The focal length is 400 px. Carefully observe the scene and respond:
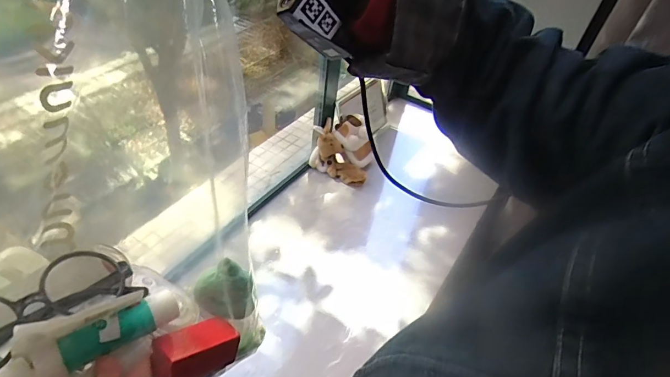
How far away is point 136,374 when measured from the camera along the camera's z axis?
0.924 feet

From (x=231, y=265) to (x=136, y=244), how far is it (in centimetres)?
104.6

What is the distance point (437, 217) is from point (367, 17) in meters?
1.154

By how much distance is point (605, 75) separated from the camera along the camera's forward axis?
0.265 metres

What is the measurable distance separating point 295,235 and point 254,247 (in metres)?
0.143

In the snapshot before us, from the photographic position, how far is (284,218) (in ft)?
4.344

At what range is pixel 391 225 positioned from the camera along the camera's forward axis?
1354 mm

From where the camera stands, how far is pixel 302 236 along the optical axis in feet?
4.248

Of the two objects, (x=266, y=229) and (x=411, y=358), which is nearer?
(x=411, y=358)

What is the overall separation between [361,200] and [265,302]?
51.2 cm

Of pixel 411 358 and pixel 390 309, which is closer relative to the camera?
pixel 411 358

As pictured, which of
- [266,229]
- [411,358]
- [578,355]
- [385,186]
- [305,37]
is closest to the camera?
[578,355]

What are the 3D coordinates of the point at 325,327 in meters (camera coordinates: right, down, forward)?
(-0.026, 0.371, 1.061)

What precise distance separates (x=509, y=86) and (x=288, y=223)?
106.3cm

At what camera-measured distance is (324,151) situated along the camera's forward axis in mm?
1469

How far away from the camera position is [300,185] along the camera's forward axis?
4.688 feet

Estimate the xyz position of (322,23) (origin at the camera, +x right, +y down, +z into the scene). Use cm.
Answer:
(-1.0, -12.3, 30.1)

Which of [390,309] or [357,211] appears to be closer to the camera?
[390,309]

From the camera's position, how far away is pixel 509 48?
0.312 metres

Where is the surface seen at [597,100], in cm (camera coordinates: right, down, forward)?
(16.7, -5.6, 26.1)

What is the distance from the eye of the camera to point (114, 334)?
0.262m

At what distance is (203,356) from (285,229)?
100.0 centimetres

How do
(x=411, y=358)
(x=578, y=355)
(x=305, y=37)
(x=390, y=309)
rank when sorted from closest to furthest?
(x=578, y=355)
(x=411, y=358)
(x=305, y=37)
(x=390, y=309)
